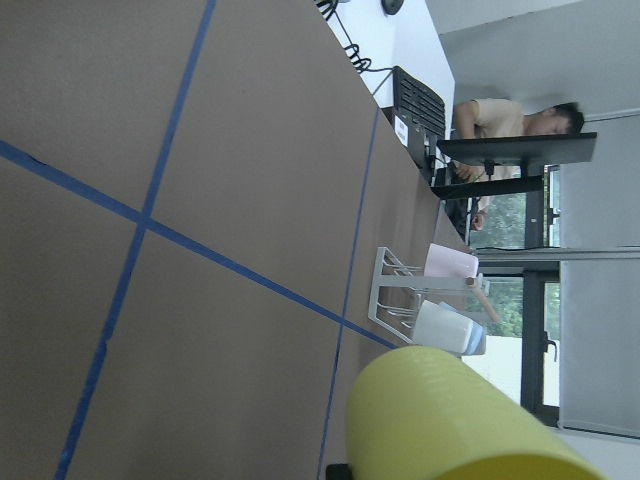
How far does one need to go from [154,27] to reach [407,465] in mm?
394

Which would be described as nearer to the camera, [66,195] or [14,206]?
[14,206]

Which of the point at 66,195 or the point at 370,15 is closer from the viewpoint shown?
the point at 66,195

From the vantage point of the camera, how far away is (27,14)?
0.313 metres

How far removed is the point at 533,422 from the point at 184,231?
13.22 inches

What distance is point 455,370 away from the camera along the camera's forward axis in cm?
18.4

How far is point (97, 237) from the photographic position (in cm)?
35.1

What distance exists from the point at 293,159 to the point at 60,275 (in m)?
0.303

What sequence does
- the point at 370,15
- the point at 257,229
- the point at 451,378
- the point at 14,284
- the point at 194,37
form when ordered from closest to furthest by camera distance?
1. the point at 451,378
2. the point at 14,284
3. the point at 194,37
4. the point at 257,229
5. the point at 370,15

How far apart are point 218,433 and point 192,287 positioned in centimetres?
14.7

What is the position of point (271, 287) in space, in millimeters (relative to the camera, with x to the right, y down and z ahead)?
(-55, 50, 520)

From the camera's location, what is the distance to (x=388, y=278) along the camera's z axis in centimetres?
73.7

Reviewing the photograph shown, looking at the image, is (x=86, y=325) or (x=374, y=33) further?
(x=374, y=33)

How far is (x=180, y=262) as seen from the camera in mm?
415

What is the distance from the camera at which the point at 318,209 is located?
0.602 m

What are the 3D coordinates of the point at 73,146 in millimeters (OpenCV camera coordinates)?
(-180, -70, 338)

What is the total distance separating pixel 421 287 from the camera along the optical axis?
73.5 cm

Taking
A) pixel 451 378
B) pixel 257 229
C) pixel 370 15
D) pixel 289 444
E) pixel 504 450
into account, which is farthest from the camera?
pixel 370 15

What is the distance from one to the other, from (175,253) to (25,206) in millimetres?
127

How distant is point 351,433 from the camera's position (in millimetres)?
182

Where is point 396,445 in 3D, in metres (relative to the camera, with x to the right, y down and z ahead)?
(0.026, 0.069, 0.157)

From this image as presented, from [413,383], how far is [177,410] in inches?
11.74

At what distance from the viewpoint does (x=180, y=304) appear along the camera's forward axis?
0.414m
